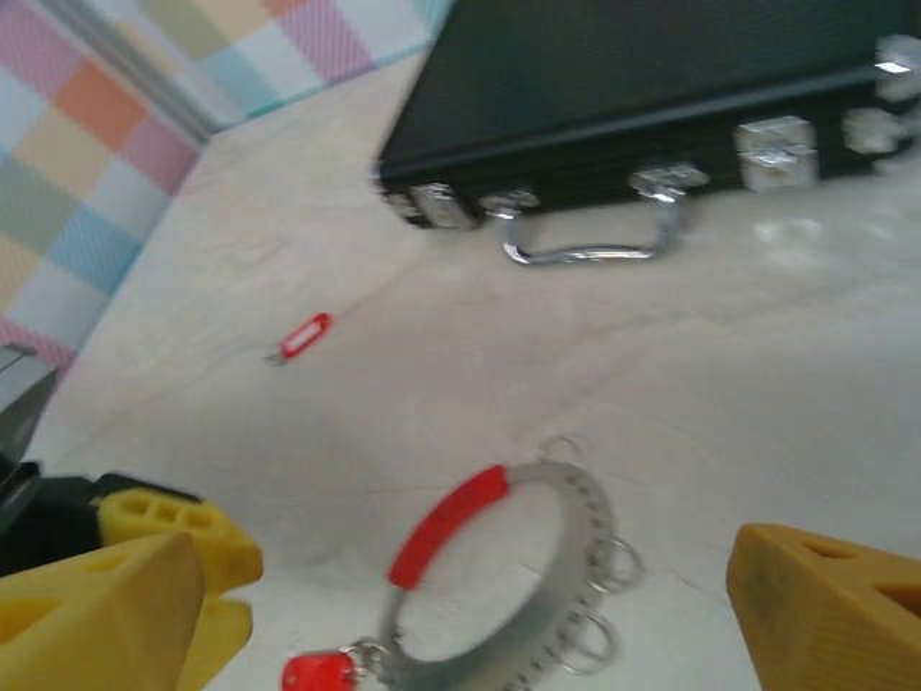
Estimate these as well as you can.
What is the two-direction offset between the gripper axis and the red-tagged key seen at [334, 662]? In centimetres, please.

6 cm to the left, 20 cm down

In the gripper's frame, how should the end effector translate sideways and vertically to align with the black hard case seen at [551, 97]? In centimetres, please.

5 cm to the right, 6 cm up

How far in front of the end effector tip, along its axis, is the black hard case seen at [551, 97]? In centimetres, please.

28 cm

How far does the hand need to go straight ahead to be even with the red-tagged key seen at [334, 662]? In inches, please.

5 in

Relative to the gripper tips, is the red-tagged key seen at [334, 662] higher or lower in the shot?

lower

